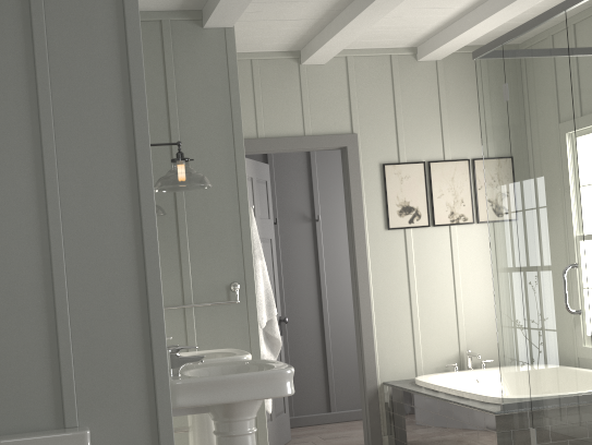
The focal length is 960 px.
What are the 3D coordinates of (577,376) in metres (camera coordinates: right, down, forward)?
(1.26, 0.70, 4.37)

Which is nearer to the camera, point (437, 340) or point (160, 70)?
point (160, 70)

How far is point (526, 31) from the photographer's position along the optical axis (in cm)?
464

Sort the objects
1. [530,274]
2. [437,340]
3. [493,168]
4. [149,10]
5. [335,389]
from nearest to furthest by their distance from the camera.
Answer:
[530,274] → [493,168] → [149,10] → [437,340] → [335,389]

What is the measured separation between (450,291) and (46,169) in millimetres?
3994

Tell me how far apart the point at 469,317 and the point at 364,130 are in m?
1.52

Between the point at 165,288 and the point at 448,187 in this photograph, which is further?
the point at 448,187

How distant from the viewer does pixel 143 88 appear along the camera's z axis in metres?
3.58

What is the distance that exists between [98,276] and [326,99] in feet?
11.5

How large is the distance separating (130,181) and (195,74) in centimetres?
201

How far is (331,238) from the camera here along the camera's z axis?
8.03 metres

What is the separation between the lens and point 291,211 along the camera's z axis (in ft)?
26.1

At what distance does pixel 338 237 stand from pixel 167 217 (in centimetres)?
291

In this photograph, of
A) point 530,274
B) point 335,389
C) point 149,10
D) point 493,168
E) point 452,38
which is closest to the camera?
point 530,274

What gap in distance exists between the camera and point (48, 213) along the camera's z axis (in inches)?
136

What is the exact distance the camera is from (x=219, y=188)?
544cm

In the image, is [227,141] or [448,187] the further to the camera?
[448,187]

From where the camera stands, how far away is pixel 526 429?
4.85 meters

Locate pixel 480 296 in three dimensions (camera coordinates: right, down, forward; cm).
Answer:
(131, 53, 691)

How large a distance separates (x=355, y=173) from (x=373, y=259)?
0.60 m

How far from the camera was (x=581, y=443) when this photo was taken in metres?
4.36

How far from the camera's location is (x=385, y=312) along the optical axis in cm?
672

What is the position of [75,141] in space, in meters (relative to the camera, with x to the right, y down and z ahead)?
(-0.80, -0.30, 3.51)
